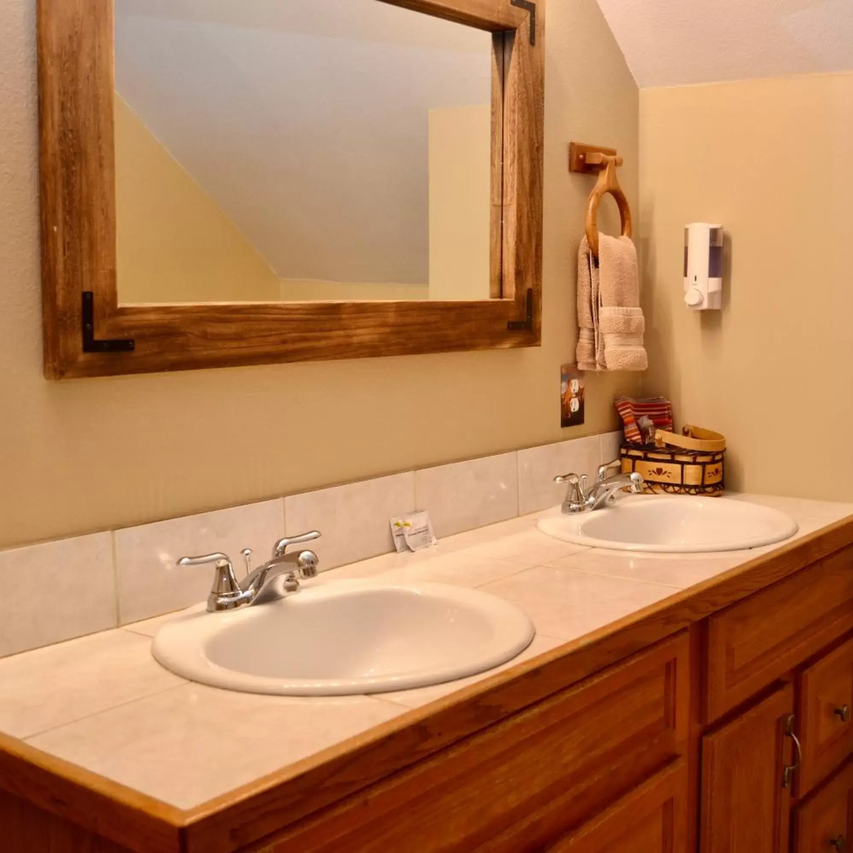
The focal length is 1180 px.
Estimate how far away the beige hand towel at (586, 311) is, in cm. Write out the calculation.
Endpoints: (585, 238), (588, 370)
True span ≈ 26.3 cm
Apparent span = √((588 - 585)² + (370 - 238)²) = 132 px
Distance from the camera = focal length × true span / apparent span = 1180 × 26.3 / 132 = 235.1 cm
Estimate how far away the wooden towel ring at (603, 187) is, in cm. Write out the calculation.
Endpoints: (573, 143), (597, 259)
True span ≈ 23.6 cm
Apparent span = √((597 - 573)² + (259 - 143)²) = 118 px
Distance from the camera = focal length × true span / apparent span = 1180 × 23.6 / 118 = 236.0 cm
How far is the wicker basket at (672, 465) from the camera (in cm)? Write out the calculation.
Endpoints: (620, 457), (725, 462)
True span ≈ 21.7 cm
Apparent span = √((725 - 620)² + (462 - 457)²) = 105 px
Distance from the camera = focal length × true span / apparent span = 1180 × 21.7 / 105 = 243.9 cm
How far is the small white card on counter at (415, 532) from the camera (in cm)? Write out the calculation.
Endpoints: (391, 537), (432, 526)
True span ≈ 7.0 cm
Apparent span = √((432 - 391)² + (537 - 526)²) = 42 px
Distance from the camera = focal length × true span / apparent span = 1180 × 7.0 / 42 = 196.7 cm
